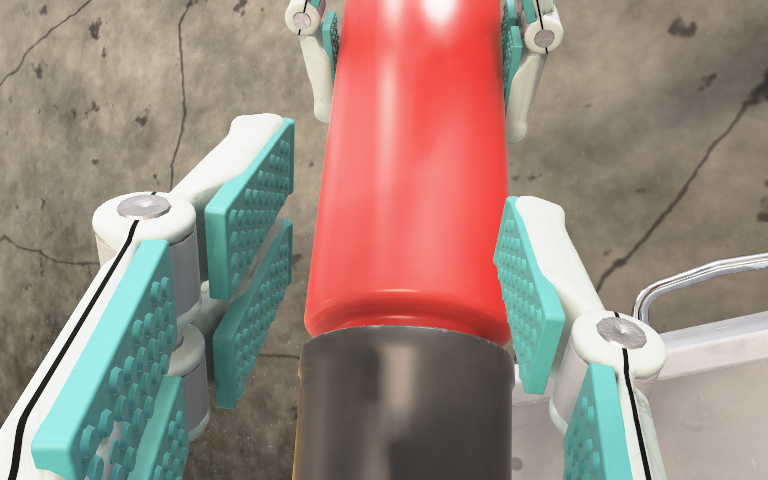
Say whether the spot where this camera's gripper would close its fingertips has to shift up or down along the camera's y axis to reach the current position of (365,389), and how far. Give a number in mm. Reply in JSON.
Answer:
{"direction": "down", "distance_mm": 41}

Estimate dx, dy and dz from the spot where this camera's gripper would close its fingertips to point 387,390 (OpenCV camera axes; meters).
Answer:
(-0.001, 0.041, 0.043)

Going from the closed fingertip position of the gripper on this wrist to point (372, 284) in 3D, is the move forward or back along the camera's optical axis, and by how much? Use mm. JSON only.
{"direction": "forward", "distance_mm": 58}

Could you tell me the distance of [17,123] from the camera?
2146 millimetres

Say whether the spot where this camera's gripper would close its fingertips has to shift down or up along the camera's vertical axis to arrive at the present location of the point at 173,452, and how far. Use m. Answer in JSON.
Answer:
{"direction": "down", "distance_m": 0.030}

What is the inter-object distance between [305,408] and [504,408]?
6.3 cm

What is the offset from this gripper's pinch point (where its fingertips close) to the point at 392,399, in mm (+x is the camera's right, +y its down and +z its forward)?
(1, 43, 41)

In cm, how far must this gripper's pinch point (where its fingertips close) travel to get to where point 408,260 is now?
6.0

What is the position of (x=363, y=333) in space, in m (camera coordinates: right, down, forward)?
(-0.006, 0.028, 0.184)

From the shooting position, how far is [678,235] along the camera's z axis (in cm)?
115.2

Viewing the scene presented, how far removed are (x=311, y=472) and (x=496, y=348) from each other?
68 mm

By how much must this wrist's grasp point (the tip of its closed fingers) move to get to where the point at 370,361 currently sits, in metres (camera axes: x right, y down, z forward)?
(-0.006, 0.033, 0.048)

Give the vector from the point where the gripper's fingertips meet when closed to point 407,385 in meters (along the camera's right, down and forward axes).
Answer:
(0.005, 0.039, 0.043)

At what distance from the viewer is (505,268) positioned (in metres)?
0.138

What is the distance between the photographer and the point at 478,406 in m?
0.180

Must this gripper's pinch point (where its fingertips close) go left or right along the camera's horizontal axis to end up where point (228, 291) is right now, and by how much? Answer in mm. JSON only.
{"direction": "left", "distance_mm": 28}

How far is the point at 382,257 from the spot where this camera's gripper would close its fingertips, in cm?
6.1

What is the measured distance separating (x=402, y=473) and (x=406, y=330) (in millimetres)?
40

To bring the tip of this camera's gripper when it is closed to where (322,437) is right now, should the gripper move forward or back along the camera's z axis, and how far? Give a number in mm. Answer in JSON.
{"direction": "forward", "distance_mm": 46}

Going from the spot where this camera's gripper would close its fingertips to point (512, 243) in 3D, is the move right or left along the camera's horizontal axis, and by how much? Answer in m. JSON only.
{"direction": "right", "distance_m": 0.026}
